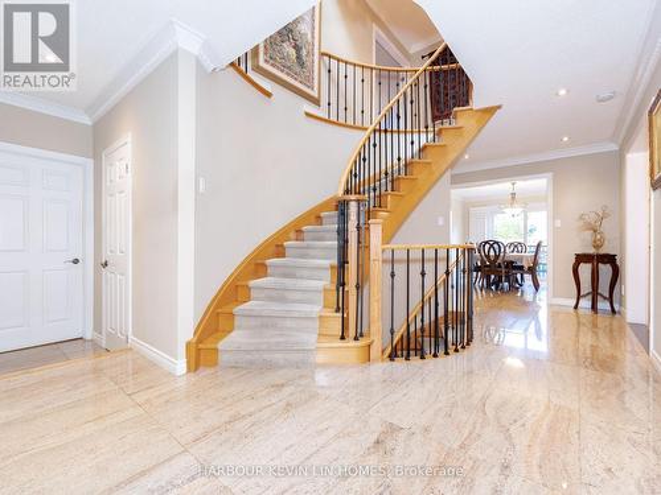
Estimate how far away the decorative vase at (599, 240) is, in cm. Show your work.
Edge pixels: (598, 230), (598, 252)
Actual size ≈ 29.9 cm
Size in the image = 252 − 230 = 22 px
Focal length ≈ 320 px
Depth = focal length × actual size ÷ size in the image = 320 × 29.9 ÷ 22 = 434.9 cm
